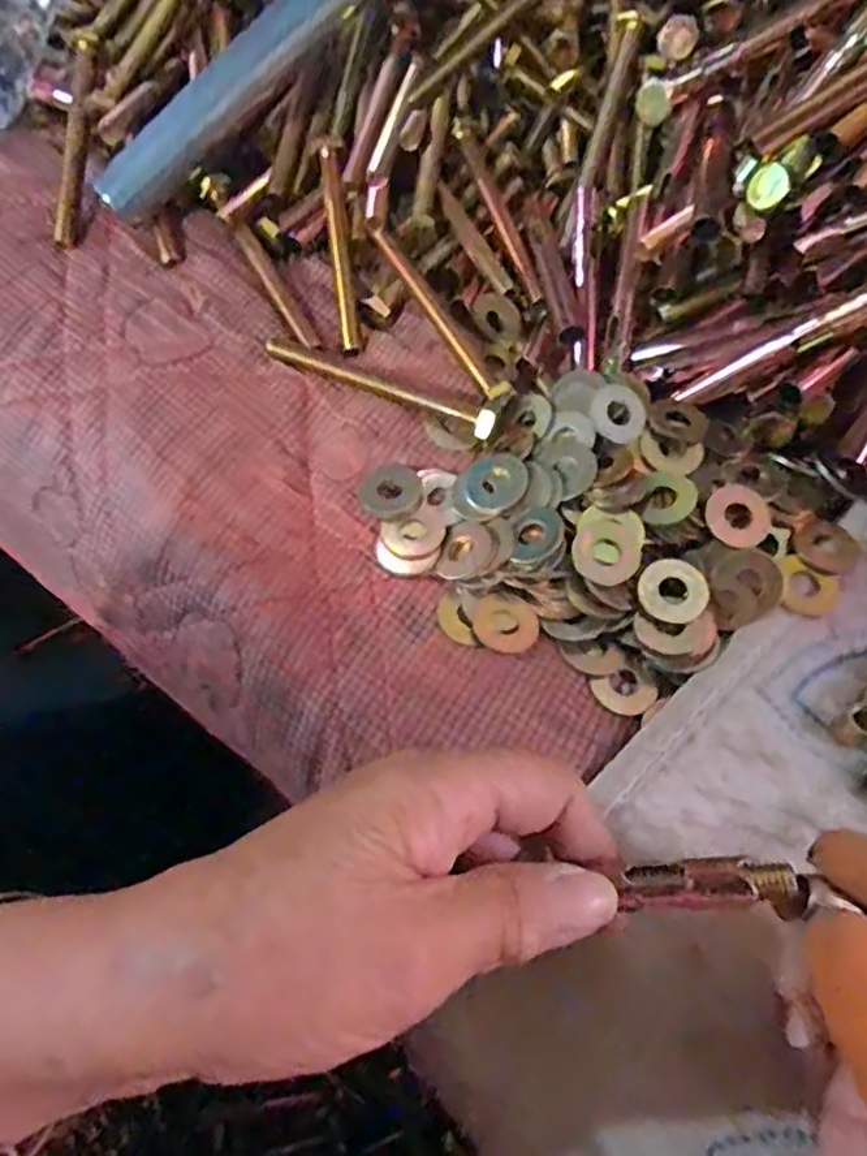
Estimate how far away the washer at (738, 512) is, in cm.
27.4
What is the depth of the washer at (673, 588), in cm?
26.4
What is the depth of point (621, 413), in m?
0.287
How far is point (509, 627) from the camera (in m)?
0.264
